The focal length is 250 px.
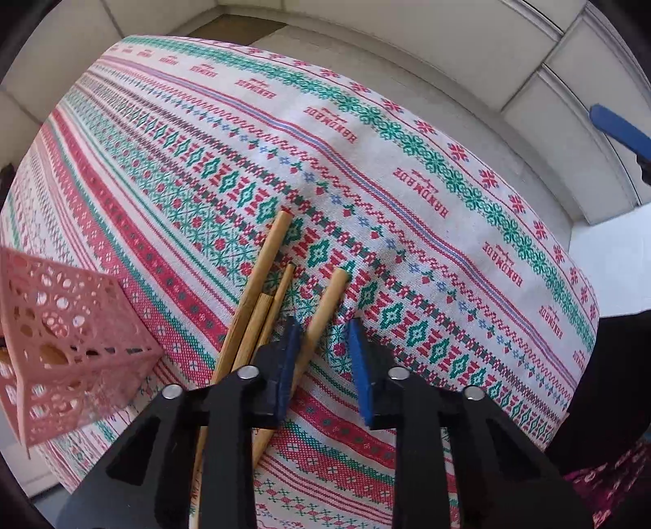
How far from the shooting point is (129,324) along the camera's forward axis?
10.6 centimetres

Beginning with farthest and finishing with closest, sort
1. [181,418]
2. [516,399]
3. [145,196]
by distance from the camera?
1. [145,196]
2. [516,399]
3. [181,418]

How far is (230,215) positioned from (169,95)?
0.400ft

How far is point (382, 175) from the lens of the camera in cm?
11.6

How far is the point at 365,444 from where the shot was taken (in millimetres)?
105

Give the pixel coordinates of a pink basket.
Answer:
(61, 346)

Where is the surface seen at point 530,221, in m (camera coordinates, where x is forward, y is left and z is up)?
(0.113, -0.125, 0.028)

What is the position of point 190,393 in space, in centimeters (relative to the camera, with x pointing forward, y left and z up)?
(6.9, 4.6, -4.3)

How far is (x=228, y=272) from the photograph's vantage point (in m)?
0.11

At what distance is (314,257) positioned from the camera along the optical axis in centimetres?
11.6

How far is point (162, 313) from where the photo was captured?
112 mm

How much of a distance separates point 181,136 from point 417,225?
0.15 meters

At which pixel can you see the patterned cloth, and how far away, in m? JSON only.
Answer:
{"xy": [422, 157], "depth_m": 0.118}

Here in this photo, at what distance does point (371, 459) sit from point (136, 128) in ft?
0.86

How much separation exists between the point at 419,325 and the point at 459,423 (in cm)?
5.4

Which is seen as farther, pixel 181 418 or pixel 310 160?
pixel 310 160

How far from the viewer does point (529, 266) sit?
0.358 ft

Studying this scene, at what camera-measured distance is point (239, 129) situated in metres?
0.12
